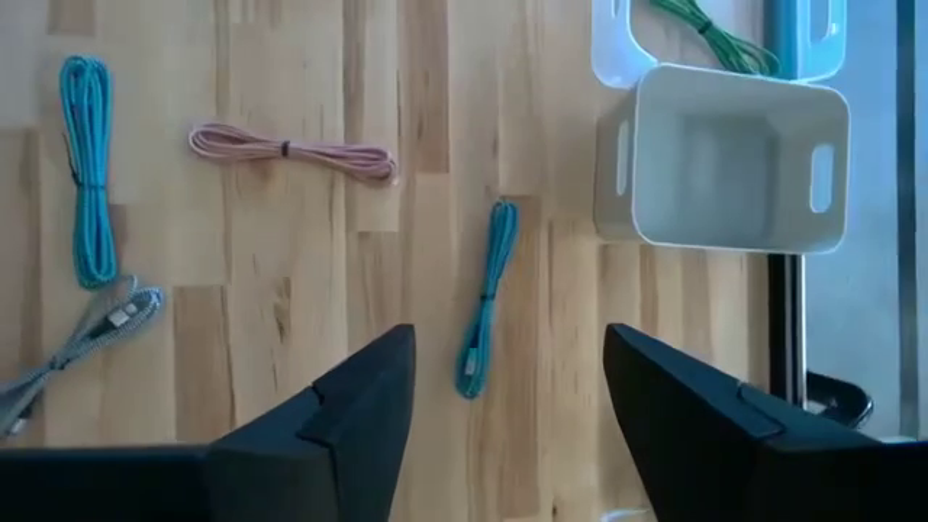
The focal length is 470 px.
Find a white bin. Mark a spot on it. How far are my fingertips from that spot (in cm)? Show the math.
Where the fingertips would meet: at (517, 342), depth ≈ 10.9 cm
White bin: at (717, 137), depth ≈ 45.2 cm
Forward = object depth - fingertip depth = 45.2 - 10.9 = 34.3 cm
Right of the fingertips ≈ 22.7 cm
Down from the fingertips ≈ -14.0 cm
Distance = √(forward² + right² + down²) = √(34.3² + 22.7² + (-14.0)²) = 43.4 cm
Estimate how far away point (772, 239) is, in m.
0.445
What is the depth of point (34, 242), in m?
0.348
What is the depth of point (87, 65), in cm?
34.1
